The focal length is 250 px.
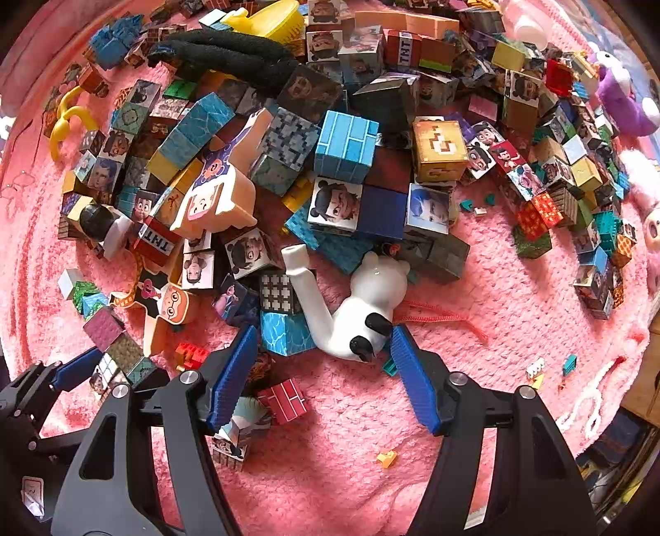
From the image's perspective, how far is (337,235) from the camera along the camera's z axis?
0.123m

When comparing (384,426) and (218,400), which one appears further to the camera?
(384,426)

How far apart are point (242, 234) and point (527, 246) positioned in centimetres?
16.2

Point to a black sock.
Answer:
(222, 54)

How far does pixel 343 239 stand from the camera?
0.404 ft

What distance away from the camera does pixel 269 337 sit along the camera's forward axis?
11.6 centimetres

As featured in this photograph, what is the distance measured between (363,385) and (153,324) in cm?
12.6

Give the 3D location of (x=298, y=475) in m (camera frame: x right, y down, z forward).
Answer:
(-0.017, 0.127, 0.116)

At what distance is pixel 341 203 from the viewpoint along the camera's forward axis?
0.362 feet

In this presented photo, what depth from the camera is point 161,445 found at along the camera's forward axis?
0.109 metres

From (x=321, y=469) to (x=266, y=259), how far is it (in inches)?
4.94

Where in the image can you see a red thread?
[437,317]

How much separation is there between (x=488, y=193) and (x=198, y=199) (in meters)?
0.167

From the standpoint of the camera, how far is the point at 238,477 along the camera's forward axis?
11.1 cm

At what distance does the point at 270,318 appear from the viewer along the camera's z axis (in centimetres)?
11.6

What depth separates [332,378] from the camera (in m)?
0.124

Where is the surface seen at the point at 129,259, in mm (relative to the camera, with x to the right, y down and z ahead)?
(-129, -4, 131)

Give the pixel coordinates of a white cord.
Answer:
(595, 396)

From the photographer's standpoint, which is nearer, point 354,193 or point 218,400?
point 218,400
